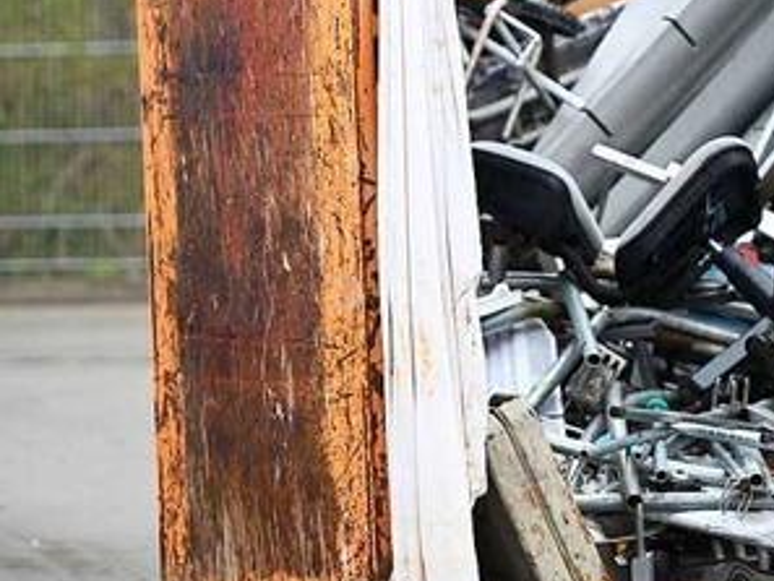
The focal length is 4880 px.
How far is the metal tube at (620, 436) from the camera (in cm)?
1035.3
